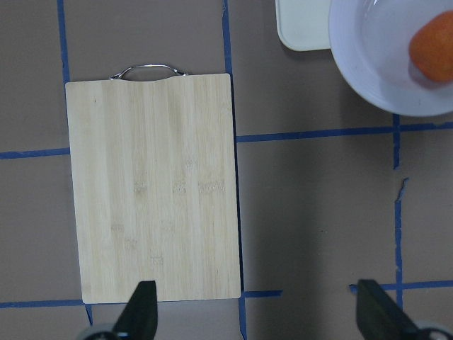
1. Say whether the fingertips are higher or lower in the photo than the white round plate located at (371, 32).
lower
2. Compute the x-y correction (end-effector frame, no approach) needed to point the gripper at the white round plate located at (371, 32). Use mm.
158 millimeters to the right and 196 millimeters up
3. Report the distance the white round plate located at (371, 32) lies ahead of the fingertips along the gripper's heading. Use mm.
258 millimeters
